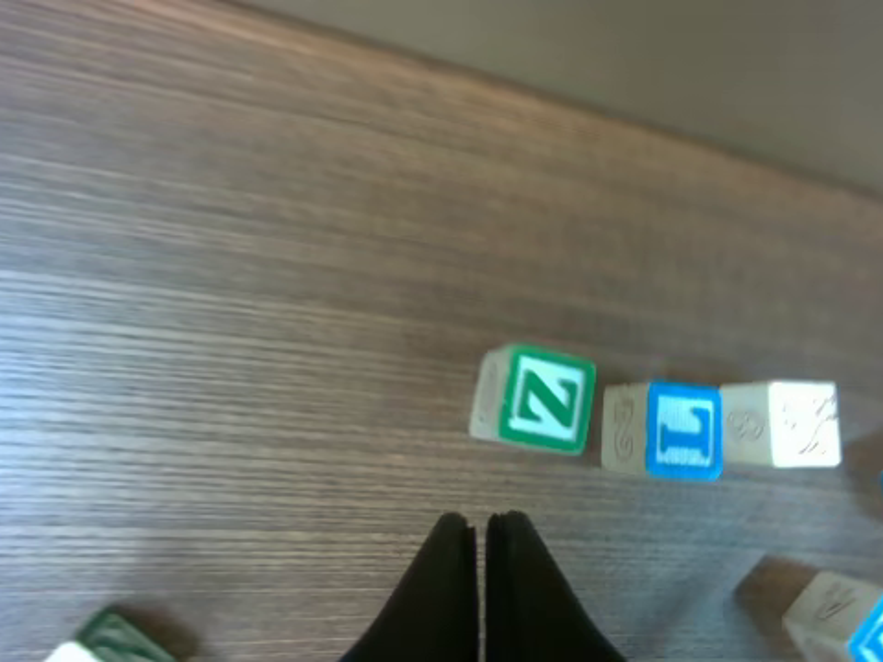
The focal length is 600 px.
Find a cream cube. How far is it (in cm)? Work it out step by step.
Pixel: (779, 412)
Opposite edges: (780, 381), (780, 466)
Apparent size = 466 - 381 = 85 px
Real size ≈ 3.0 cm
Distance = focal length × real size / apparent size = 600 × 3.0 / 85 = 21.2 cm
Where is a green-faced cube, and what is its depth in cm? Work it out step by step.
Pixel: (534, 392)
Opposite edges: (525, 445), (542, 349)
Apparent size = √((542 - 525)² + (445 - 349)²) = 97 px
Real size ≈ 3.0 cm
Distance = focal length × real size / apparent size = 600 × 3.0 / 97 = 18.6 cm
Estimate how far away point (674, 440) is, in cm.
19.5
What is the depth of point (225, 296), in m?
0.20
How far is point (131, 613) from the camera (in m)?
0.17
